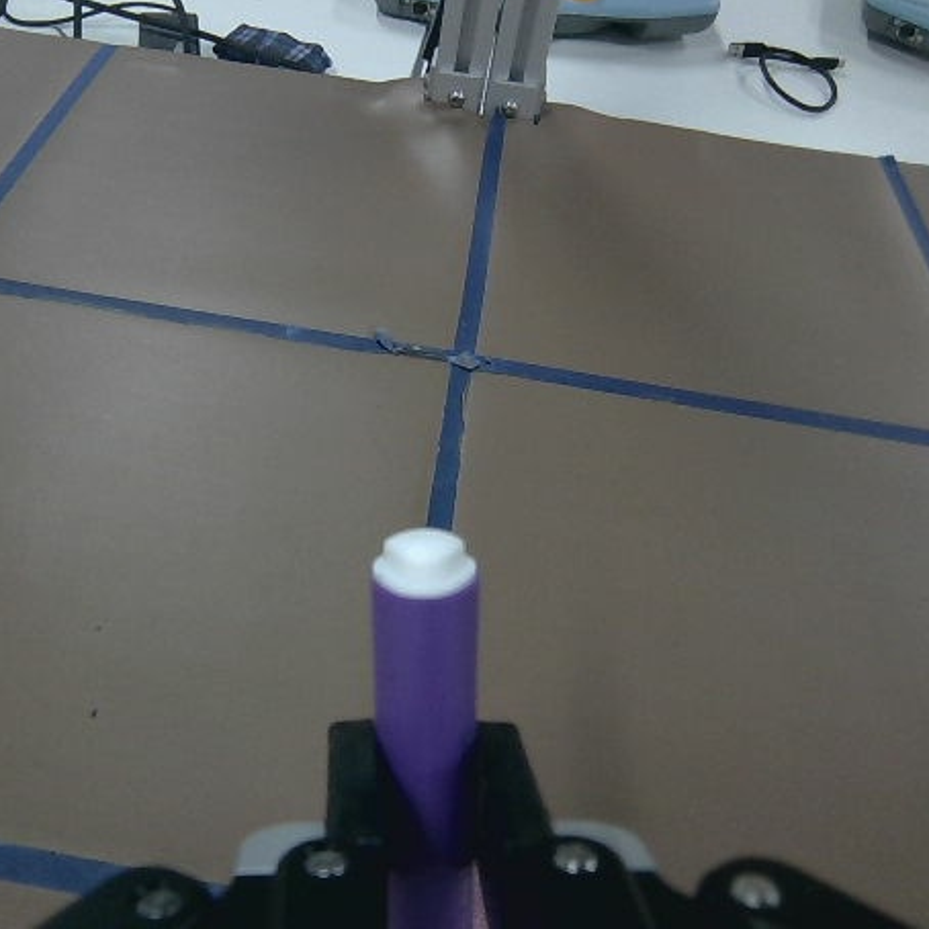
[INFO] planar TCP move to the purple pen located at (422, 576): left: 2 millimetres, then up: 41 millimetres
